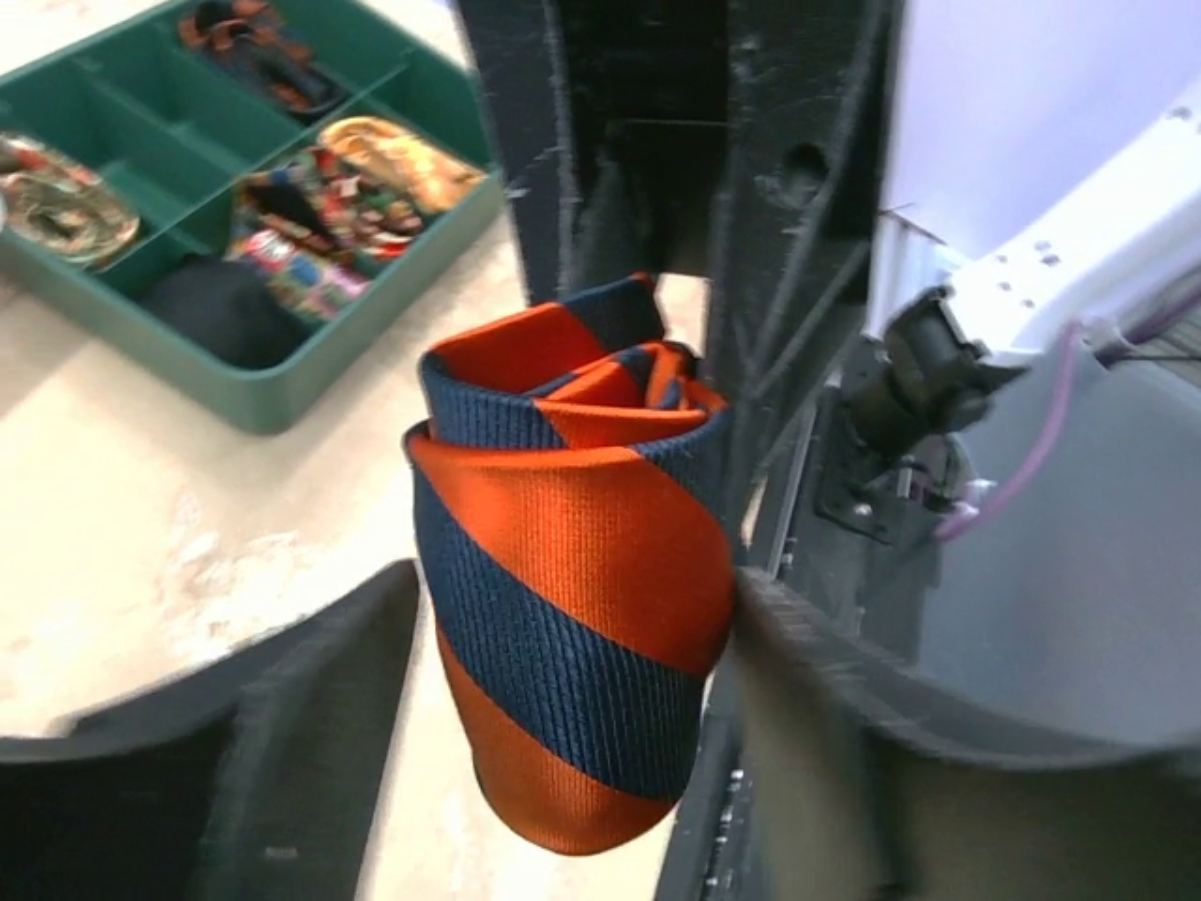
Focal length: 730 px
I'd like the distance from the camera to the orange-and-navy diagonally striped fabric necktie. around 0.097 m
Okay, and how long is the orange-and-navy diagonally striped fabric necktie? around 0.091 m
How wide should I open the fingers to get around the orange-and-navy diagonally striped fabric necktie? around 0.046 m
